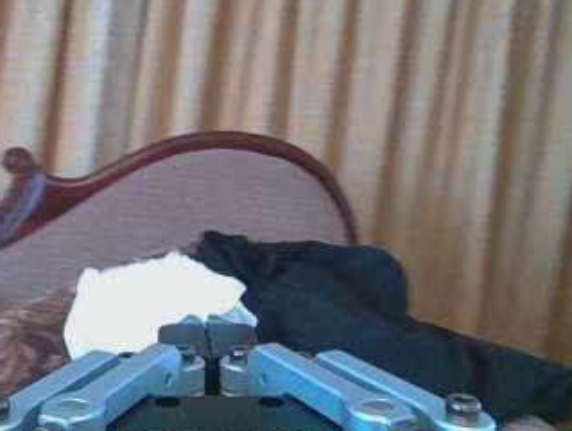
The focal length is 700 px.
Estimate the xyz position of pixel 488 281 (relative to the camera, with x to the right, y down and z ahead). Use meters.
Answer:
(0.626, 0.202, 2.358)

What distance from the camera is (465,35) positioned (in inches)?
90.48

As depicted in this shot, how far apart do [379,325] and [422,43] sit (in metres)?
1.475

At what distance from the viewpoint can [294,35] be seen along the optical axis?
2164 mm

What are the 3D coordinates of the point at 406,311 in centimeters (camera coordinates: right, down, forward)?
(17.6, 14.3, 110.8)

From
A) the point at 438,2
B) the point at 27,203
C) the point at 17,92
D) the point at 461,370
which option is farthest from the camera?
the point at 438,2

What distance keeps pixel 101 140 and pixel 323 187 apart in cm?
72.7

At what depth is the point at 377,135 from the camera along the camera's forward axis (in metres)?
2.222

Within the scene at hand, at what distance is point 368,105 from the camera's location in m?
2.215

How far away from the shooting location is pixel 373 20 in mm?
2200

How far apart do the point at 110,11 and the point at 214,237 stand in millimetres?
1061

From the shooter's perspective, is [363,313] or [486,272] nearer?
[363,313]

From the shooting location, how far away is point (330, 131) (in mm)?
2212

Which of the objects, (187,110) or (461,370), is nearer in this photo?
(461,370)

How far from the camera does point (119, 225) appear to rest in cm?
150.2

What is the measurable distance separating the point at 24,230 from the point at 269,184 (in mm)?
560

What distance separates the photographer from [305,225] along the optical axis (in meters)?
1.588

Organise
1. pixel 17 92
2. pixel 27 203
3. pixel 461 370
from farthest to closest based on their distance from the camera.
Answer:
pixel 17 92
pixel 27 203
pixel 461 370

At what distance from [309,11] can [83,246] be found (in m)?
1.096

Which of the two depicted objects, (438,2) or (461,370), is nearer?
(461,370)

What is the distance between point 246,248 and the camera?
1147 millimetres

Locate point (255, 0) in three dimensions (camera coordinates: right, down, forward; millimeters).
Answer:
(-92, -655, 2125)

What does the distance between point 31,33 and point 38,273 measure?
0.840 metres
